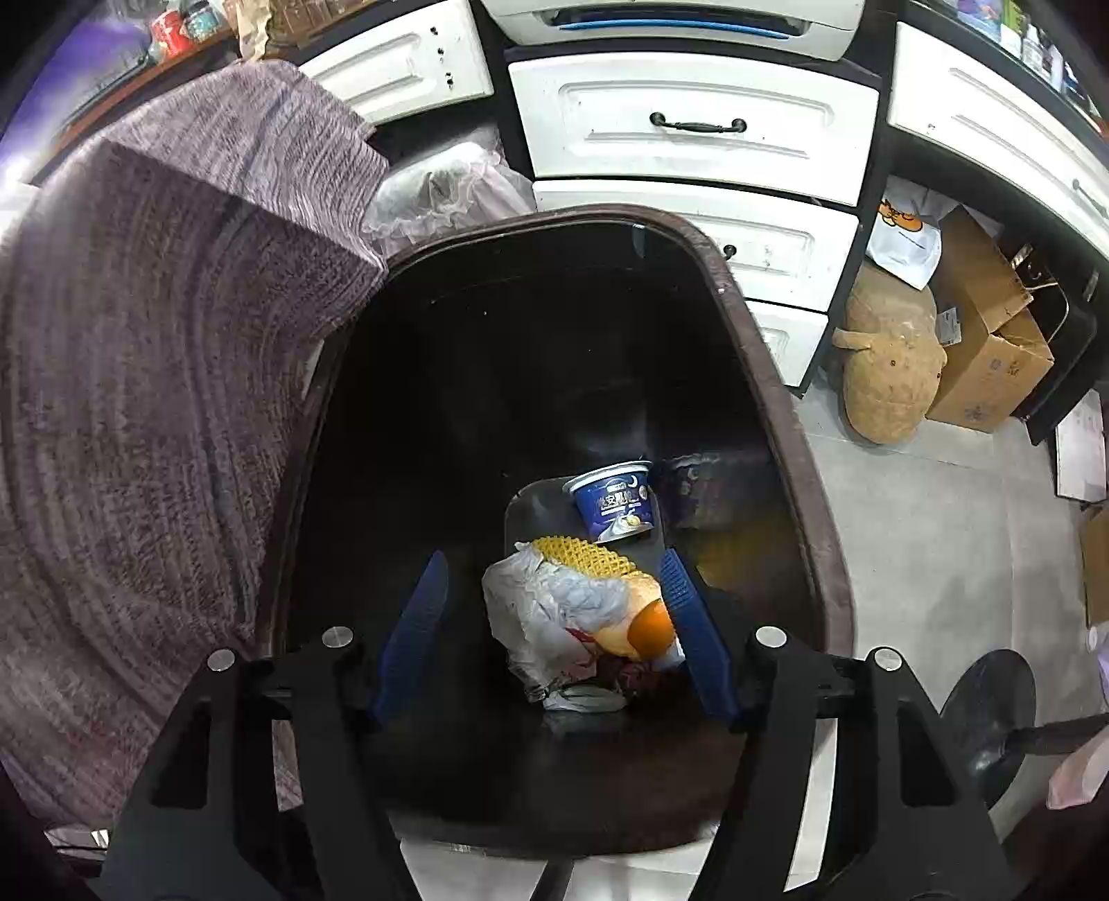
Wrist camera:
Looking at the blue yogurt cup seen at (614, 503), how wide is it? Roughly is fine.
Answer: 7 centimetres
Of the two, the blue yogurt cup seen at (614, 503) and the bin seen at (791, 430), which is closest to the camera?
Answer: the bin
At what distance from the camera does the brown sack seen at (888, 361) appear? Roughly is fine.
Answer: 52 centimetres
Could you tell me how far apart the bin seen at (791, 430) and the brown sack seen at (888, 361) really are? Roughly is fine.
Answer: 61 centimetres
